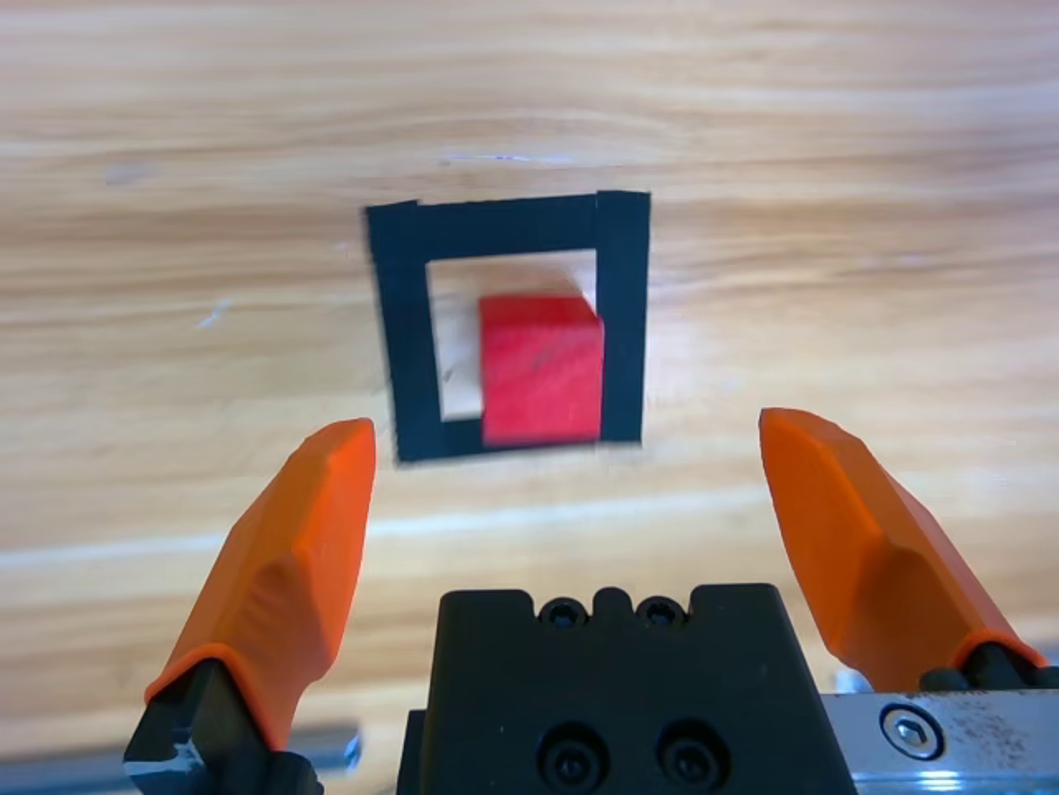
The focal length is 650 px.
1. Considering the location of the black tape located at (608, 222), what displacement along the camera's left/right, up/down and forward/back would the red cube located at (541, 340) need to reach it?
right by 1.0 in, up by 1.8 in, forward by 1.1 in
2. Is the red cube located at (541, 340) more than 2.9 in in width? Answer yes or no.
no
